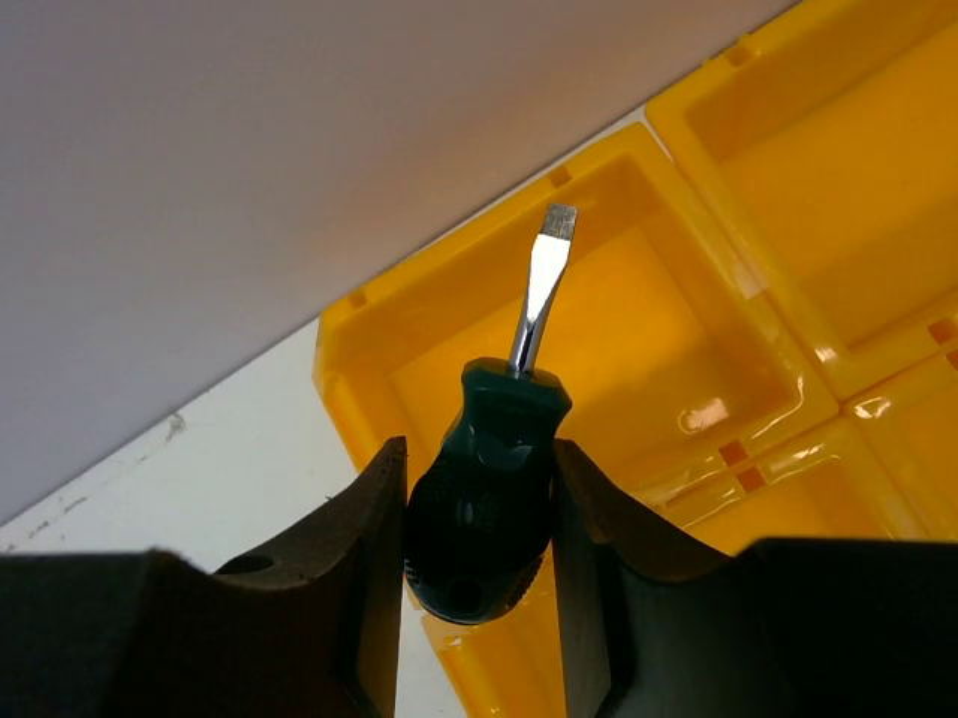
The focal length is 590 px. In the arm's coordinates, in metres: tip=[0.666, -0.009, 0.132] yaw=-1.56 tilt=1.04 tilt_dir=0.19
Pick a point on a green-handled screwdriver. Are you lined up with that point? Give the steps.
Green-handled screwdriver: at (476, 531)
Spot straight below the gripper: (478, 455)
Error right in the image ≈ 0.007 m
Error up in the image ≈ -0.016 m
Image right, in the arm's axes = (cos(yaw), sin(yaw)) = (cos(-1.56), sin(-1.56)) = (0.011, -1.000)
Image up, in the arm's axes = (-sin(yaw), cos(yaw)) = (1.000, 0.011)
Move = error right × image right + error up × image up = 0.007 × (0.011, -1.000) + (-0.016) × (1.000, 0.011) = (-0.016, -0.007) m
Goal = tip + move = (0.666, -0.009) + (-0.016, -0.007) = (0.650, -0.016) m
Distance to move = √((-0.016)² + (-0.007)²) = 0.017 m
Lined up (within 0.02 m)? 0.017 < 0.02, so yes
